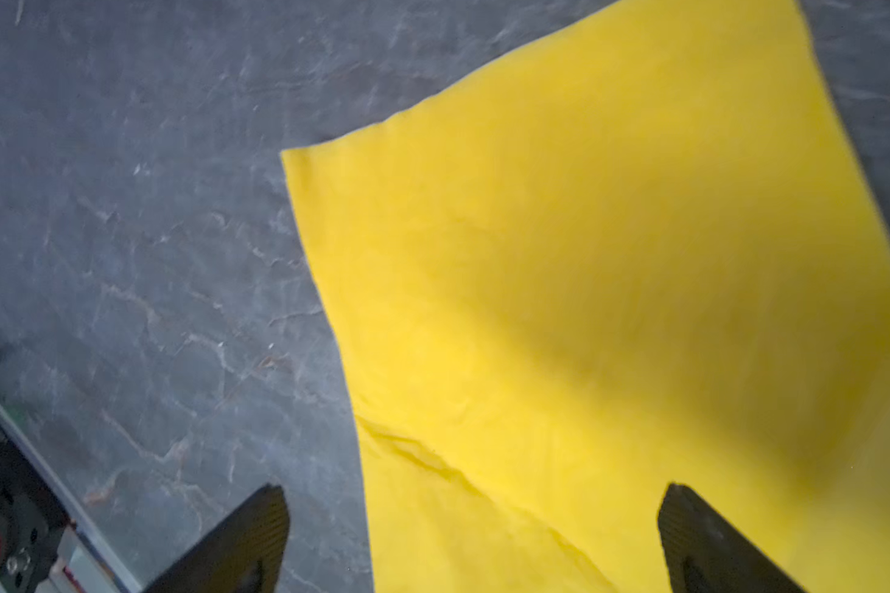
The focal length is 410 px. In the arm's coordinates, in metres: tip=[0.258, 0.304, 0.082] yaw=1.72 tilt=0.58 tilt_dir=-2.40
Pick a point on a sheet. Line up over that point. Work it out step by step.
Sheet: at (609, 302)
Going straight down, the gripper lands at: (528, 415)
Offset right in the image: about 0.030 m
Offset up in the image: about 0.041 m
Image right, in the arm's axes = (cos(yaw), sin(yaw)) = (cos(1.72), sin(1.72)) = (-0.149, 0.989)
Image up, in the arm's axes = (-sin(yaw), cos(yaw)) = (-0.989, -0.149)
Move = offset right * image right + offset up * image up = 0.030 * (-0.149, 0.989) + 0.041 * (-0.989, -0.149) = (-0.045, 0.024) m
Target = tip + move = (0.258, 0.304) + (-0.045, 0.024) = (0.213, 0.328) m
Distance to move = sqrt((-0.045)^2 + 0.024^2) = 0.051 m
Lined up before the move (within 0.02 m)? 0.051 >= 0.02, so no
